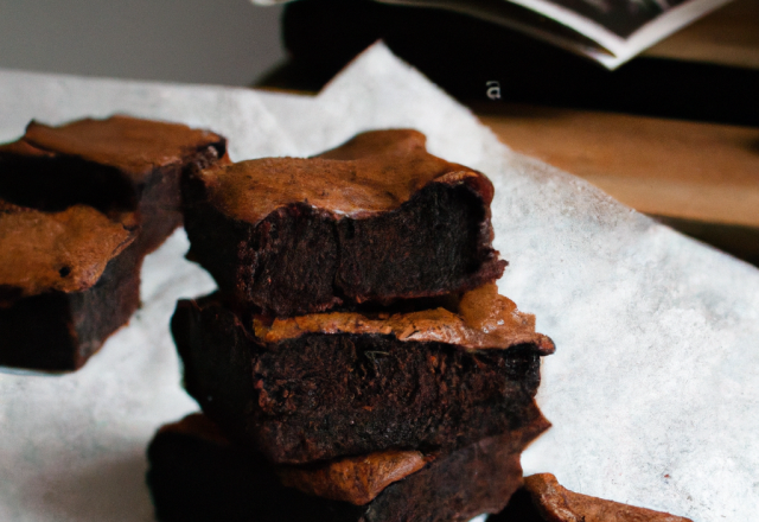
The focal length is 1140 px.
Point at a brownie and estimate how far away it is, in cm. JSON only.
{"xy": [363, 376], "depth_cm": 20.3}
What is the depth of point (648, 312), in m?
0.193
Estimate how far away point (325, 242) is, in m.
0.196
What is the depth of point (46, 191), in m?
0.251
